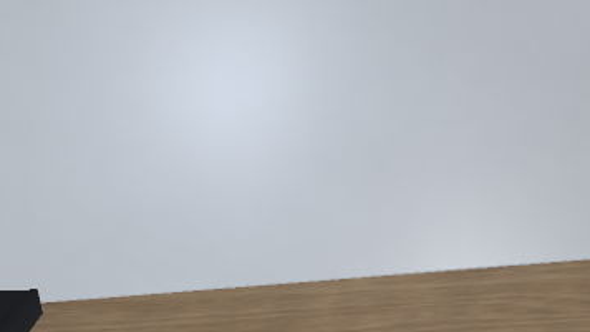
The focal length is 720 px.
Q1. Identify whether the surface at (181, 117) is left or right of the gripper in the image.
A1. left

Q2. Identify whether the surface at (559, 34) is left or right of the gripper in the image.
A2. right

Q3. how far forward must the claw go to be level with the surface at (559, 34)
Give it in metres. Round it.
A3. 0.11 metres

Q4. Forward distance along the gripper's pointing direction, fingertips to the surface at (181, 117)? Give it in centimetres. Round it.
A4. 11 centimetres

